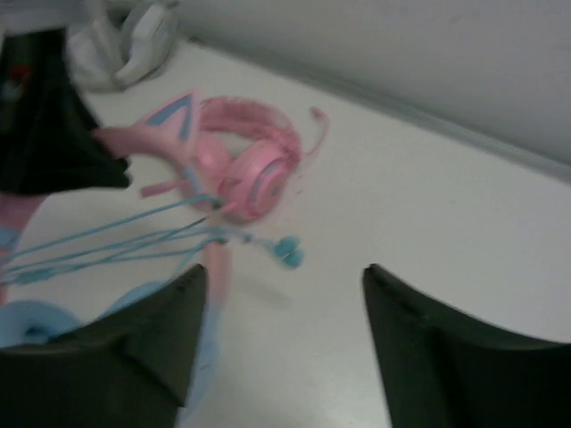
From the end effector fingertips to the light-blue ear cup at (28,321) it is 16.4 centimetres.
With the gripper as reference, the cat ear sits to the left.
